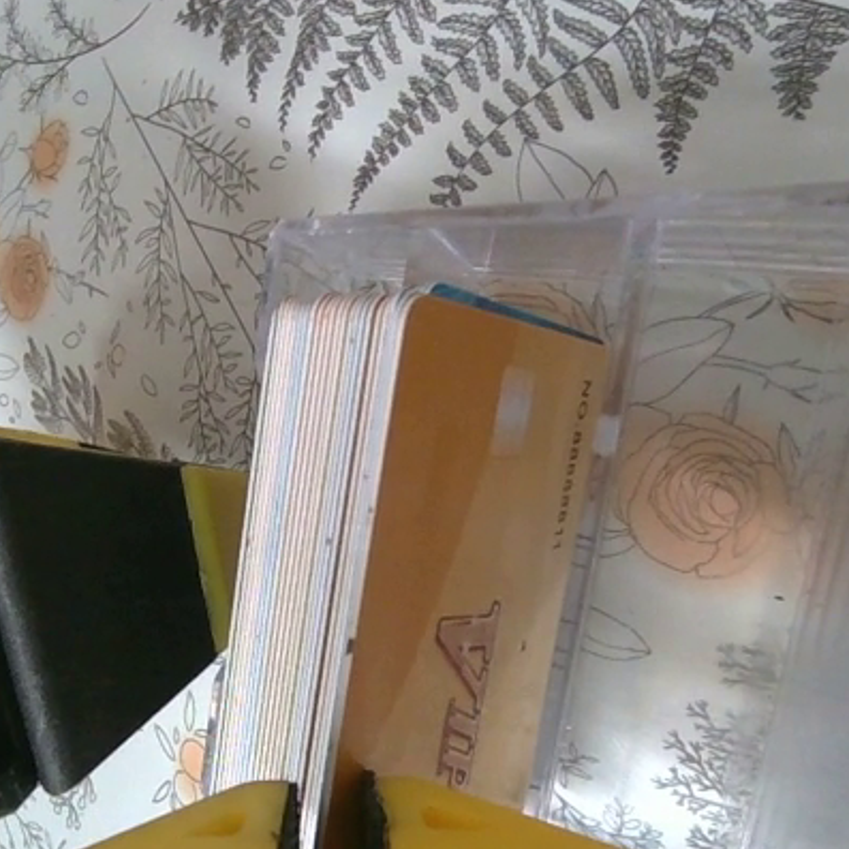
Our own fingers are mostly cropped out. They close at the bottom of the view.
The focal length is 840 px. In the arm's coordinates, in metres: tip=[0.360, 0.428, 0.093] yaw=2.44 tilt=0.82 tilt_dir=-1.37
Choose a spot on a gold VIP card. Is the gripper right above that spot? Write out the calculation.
Gold VIP card: pixel (475, 563)
Where the gripper would land: (331, 815)
Offset right in the picture: about 0.007 m
Offset up in the picture: about 0.028 m
Picture right, in the arm's axes = (cos(yaw), sin(yaw)) = (cos(2.44), sin(2.44)) = (-0.764, 0.645)
Picture up, in the arm's axes = (-sin(yaw), cos(yaw)) = (-0.645, -0.764)
Move = offset right * picture right + offset up * picture up = 0.007 * (-0.764, 0.645) + 0.028 * (-0.645, -0.764) = (-0.023, -0.017) m
Target = tip + move = (0.360, 0.428) + (-0.023, -0.017) = (0.337, 0.411) m
Length of the move = sqrt((-0.023)^2 + (-0.017)^2) = 0.029 m
Lined up (within 0.02 m)? 0.029 >= 0.02, so no
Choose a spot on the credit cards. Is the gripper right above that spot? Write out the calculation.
Credit cards: pixel (304, 542)
Where the gripper would land: (331, 815)
Offset right in the picture: about -0.002 m
Offset up in the picture: about 0.031 m
Picture right, in the arm's axes = (cos(yaw), sin(yaw)) = (cos(2.44), sin(2.44)) = (-0.764, 0.645)
Picture up, in the arm's axes = (-sin(yaw), cos(yaw)) = (-0.645, -0.764)
Move = offset right * picture right + offset up * picture up = -0.002 * (-0.764, 0.645) + 0.031 * (-0.645, -0.764) = (-0.018, -0.025) m
Target = tip + move = (0.360, 0.428) + (-0.018, -0.025) = (0.342, 0.403) m
Length of the move = sqrt((-0.018)^2 + (-0.025)^2) = 0.031 m
Lined up (within 0.02 m)? 0.031 >= 0.02, so no
